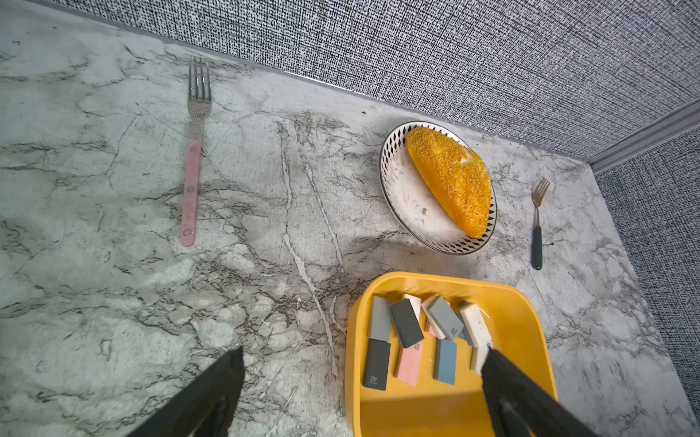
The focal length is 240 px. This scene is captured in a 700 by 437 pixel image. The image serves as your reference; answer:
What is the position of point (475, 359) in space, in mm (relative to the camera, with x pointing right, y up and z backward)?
(149, -162, -309)

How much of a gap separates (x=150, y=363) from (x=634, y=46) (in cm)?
76.5

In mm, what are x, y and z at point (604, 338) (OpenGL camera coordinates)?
(430, -188, -425)

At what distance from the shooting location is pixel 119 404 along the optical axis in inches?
7.52

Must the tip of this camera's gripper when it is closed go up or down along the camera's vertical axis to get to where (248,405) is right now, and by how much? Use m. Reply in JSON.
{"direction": "down", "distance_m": 0.103}

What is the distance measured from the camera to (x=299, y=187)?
0.306m

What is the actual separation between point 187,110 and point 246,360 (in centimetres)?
26.8

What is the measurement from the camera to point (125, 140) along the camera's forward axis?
25.3 centimetres

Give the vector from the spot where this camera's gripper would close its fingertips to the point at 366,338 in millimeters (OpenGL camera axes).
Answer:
(10, -70, -175)

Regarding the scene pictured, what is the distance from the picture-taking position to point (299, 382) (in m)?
0.240

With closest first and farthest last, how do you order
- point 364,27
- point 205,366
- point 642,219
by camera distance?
point 205,366 → point 364,27 → point 642,219

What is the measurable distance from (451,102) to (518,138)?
0.695 feet

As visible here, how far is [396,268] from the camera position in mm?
321

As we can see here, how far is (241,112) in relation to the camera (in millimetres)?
312

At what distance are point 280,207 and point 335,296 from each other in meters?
0.117

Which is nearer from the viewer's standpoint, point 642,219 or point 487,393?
point 487,393

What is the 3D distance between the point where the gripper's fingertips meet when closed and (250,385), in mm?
186

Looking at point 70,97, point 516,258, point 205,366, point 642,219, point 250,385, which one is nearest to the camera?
point 205,366

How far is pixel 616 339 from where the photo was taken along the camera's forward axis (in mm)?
437

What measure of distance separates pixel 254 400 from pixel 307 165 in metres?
0.244

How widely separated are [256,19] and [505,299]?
470 mm

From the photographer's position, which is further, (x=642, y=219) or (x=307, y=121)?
(x=642, y=219)

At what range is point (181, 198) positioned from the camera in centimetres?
25.4

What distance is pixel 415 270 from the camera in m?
0.330

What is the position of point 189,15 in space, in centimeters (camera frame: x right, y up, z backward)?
(-21.4, 24.8, -31.1)

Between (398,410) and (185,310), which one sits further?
(398,410)

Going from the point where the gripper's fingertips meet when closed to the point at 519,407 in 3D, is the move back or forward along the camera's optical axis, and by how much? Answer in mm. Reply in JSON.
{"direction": "back", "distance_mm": 26}
